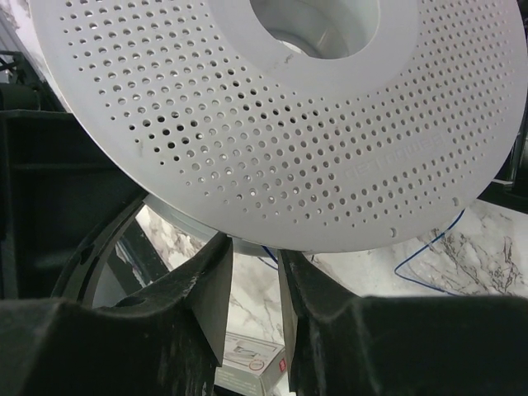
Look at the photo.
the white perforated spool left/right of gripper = right
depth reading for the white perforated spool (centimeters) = 11
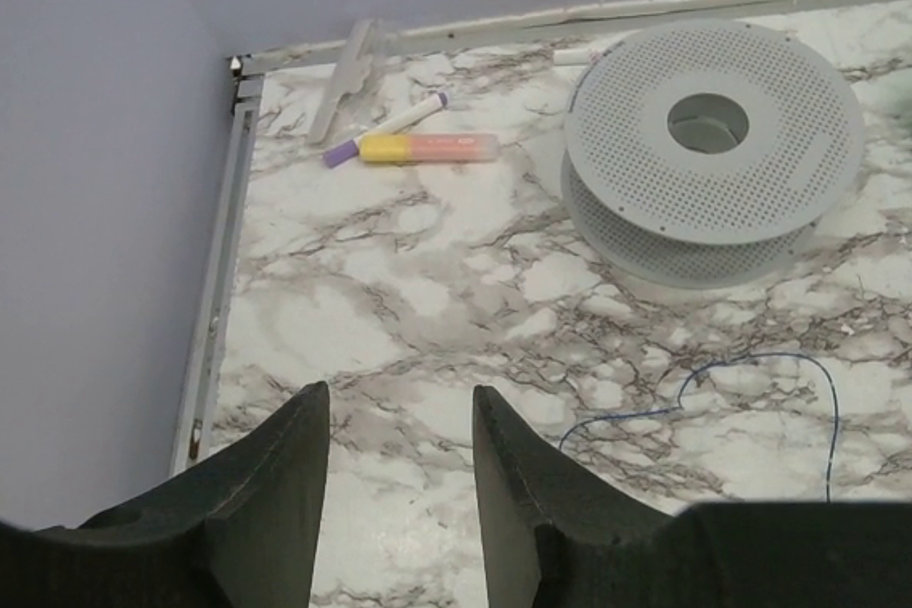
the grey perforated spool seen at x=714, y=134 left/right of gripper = right
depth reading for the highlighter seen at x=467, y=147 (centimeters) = 53
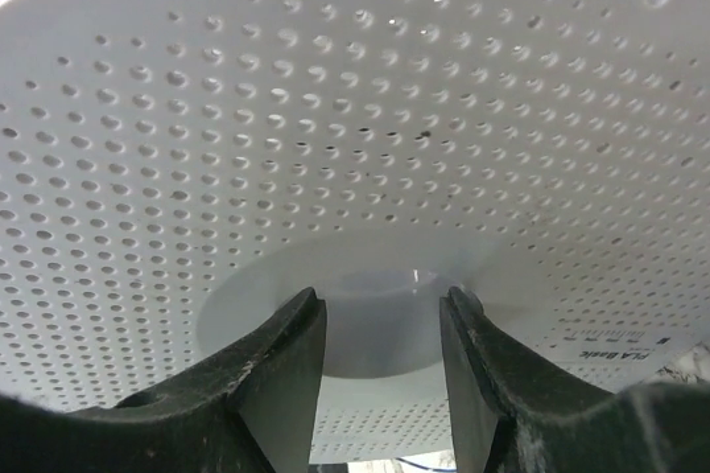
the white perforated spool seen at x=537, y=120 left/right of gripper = right
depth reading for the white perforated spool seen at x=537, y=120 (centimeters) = 9
